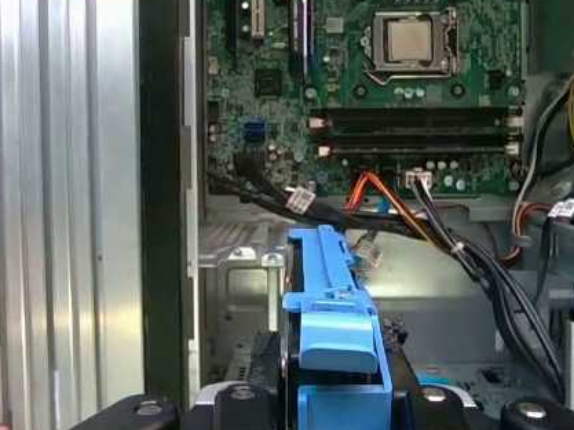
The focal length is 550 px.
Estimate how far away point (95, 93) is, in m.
0.440
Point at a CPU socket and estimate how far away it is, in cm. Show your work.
Pixel: (409, 40)
Endpoints: (372, 41), (449, 44)
Size in pixels = √((449 - 372)² + (44 - 41)²) = 77 px
Physical size ≈ 5.9 cm
Distance = focal length × physical size / size in pixels = 550 × 5.9 / 77 = 42.1 cm
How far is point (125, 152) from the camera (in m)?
0.440
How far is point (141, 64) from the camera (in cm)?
26.6
